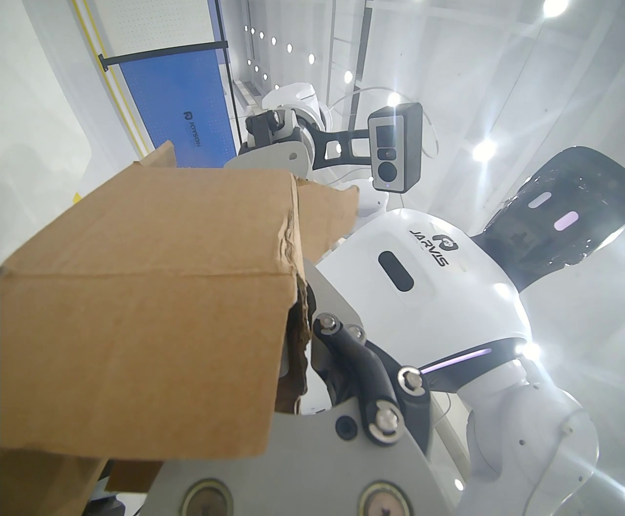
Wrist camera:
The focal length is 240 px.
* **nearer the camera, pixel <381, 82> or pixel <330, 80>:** pixel <381, 82>
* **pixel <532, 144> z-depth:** 2.88 m
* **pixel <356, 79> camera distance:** 4.64 m
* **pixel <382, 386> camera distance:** 0.06 m
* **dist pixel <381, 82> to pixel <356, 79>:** 0.63 m
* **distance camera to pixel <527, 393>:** 0.26 m
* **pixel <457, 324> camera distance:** 0.28 m
